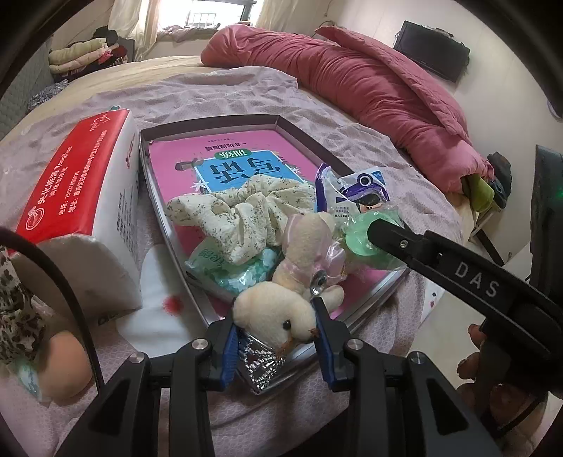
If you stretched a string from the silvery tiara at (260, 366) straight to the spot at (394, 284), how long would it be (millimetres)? Straight line: 140 millimetres.
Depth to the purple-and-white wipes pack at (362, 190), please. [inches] About 7.8 inches from the camera.
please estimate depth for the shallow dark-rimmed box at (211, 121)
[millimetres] Maybe 261 millimetres.
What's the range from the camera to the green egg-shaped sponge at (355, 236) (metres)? Roughly 0.150 metres.
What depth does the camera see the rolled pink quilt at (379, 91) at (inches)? Close to 17.7 inches.
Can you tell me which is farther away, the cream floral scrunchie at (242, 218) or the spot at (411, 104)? Farther: the spot at (411, 104)
